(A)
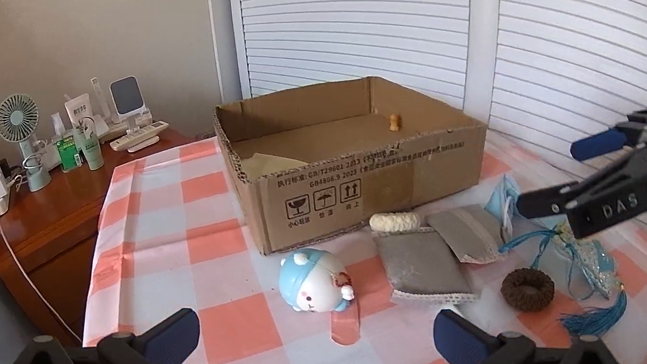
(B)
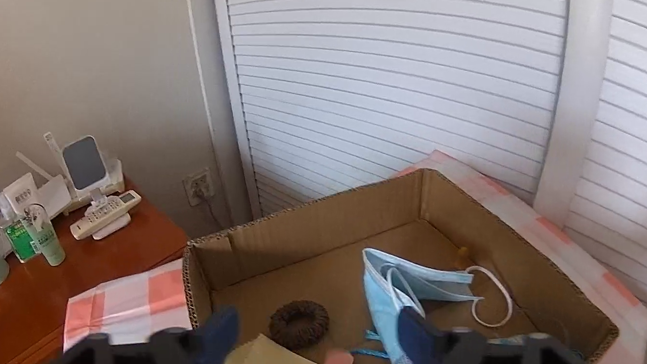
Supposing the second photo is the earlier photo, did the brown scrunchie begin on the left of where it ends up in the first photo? Yes
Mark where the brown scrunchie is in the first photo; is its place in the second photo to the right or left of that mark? Left
